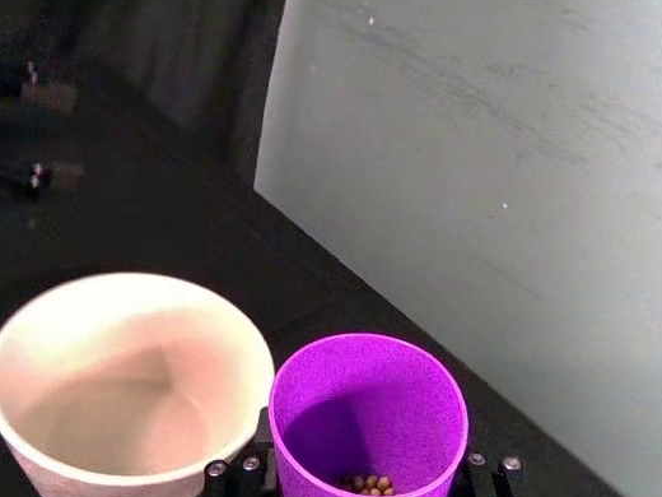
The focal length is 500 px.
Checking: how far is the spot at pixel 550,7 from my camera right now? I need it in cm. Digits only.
60.5
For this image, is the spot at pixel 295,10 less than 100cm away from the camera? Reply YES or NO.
YES
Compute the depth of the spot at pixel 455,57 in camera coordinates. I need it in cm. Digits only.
69.6
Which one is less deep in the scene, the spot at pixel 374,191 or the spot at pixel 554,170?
spot at pixel 554,170
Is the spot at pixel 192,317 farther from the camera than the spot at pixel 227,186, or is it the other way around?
spot at pixel 227,186
